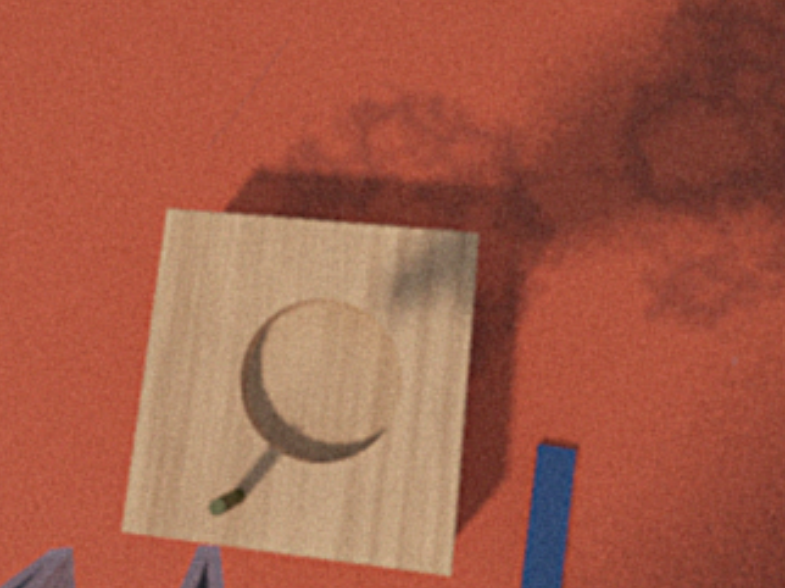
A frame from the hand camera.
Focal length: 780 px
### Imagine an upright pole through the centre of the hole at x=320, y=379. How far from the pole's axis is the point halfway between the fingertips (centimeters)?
approx. 3.3 centimeters

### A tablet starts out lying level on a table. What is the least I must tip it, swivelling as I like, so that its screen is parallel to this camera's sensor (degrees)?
approx. 8°

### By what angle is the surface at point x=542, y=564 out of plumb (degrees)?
approx. 90°

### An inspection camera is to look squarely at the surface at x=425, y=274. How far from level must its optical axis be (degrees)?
approx. 90°

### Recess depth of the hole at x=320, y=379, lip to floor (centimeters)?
approx. 0.9 centimeters

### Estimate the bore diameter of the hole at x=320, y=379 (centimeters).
approx. 4.3 centimeters

